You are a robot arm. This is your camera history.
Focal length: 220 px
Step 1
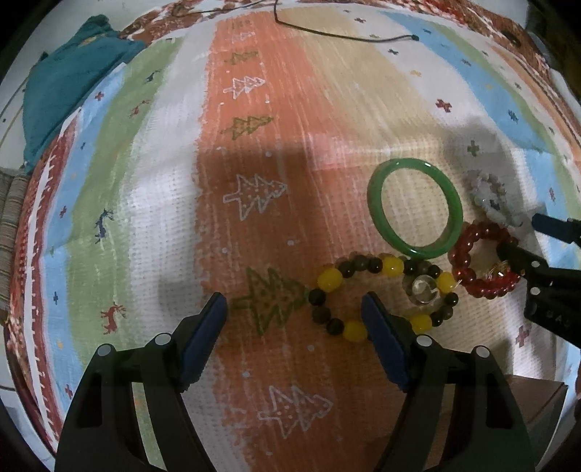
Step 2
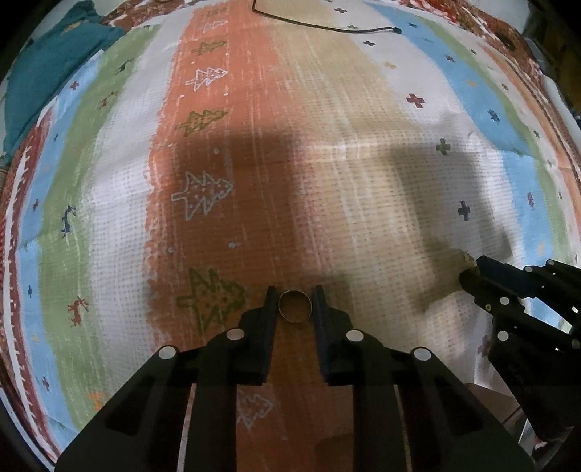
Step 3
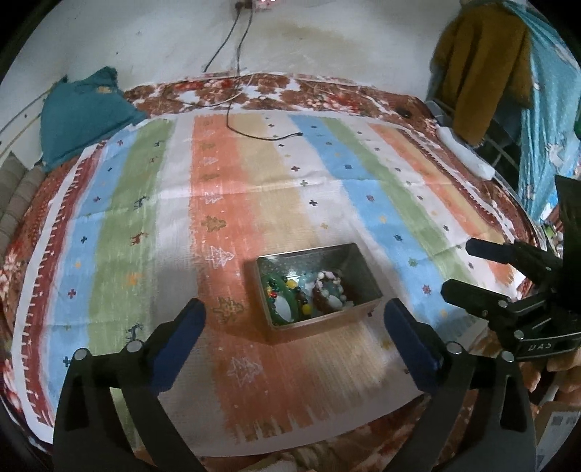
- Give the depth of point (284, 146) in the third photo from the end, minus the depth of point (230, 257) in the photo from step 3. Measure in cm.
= -16.8
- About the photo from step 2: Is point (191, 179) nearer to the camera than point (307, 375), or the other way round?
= point (307, 375)
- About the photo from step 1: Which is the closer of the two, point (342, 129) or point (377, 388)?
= point (377, 388)
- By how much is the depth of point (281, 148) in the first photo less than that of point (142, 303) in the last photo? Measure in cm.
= 9.2
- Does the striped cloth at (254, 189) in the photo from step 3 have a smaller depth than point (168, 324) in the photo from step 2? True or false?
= false
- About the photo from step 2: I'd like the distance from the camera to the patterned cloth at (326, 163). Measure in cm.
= 14.1
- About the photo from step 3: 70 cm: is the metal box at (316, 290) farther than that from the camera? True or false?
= false
